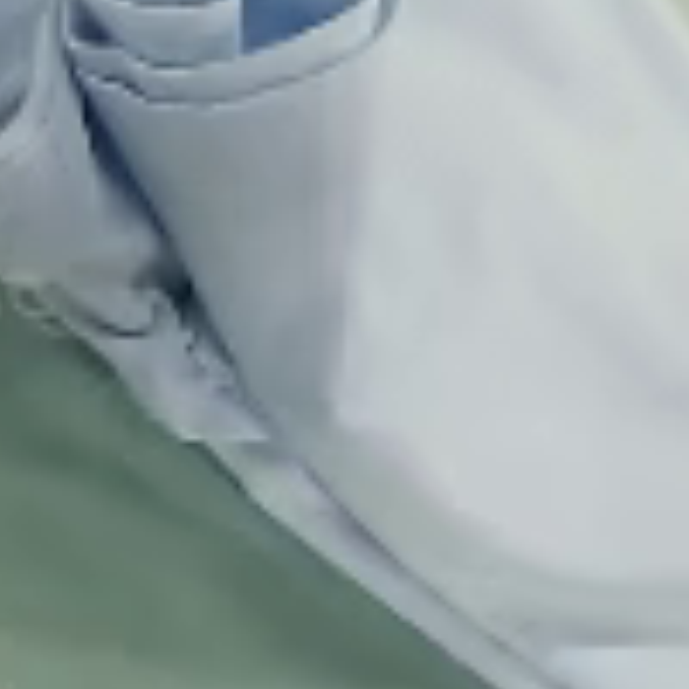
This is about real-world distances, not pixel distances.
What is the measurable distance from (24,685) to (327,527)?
3.58 inches

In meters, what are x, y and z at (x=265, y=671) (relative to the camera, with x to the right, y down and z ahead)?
(-0.018, 0.077, 0.384)

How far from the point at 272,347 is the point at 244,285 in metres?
0.016

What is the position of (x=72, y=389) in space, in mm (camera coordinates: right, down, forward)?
(-58, 9, 350)

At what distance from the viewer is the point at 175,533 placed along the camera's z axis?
0.367 m

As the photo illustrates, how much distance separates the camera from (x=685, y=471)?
0.454 m

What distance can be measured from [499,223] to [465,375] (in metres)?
0.039

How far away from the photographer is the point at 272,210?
1.161 ft

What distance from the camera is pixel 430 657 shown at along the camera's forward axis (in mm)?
423

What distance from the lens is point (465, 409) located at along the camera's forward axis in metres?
0.397

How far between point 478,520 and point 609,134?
11.1 centimetres

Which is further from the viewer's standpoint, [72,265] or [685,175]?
[685,175]

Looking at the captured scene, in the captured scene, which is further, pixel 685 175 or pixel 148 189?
pixel 685 175

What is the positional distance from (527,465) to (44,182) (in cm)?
14.1

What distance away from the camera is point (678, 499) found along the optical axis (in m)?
0.451

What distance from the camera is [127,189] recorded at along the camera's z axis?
1.176 feet

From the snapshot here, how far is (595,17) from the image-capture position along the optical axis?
442 millimetres

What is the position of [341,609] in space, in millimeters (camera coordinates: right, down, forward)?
(-1, 65, 402)

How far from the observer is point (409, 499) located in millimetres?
389

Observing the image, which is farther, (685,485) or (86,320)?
(685,485)

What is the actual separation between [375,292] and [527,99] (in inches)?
2.93
